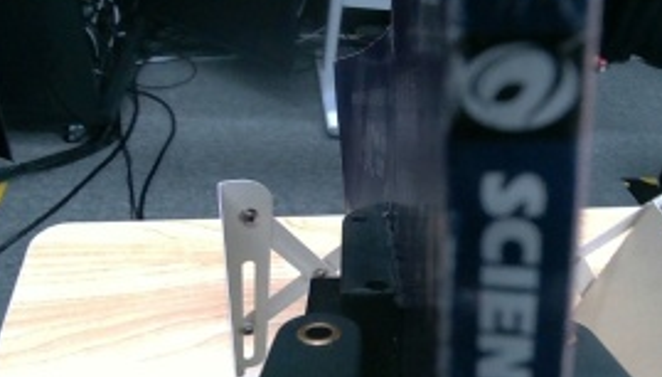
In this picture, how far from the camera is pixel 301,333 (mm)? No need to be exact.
75
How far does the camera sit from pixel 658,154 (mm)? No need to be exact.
1790
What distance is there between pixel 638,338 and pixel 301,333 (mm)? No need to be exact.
301
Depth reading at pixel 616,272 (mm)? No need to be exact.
316
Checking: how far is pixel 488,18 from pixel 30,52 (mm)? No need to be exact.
1493
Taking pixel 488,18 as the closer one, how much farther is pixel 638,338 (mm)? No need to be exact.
262
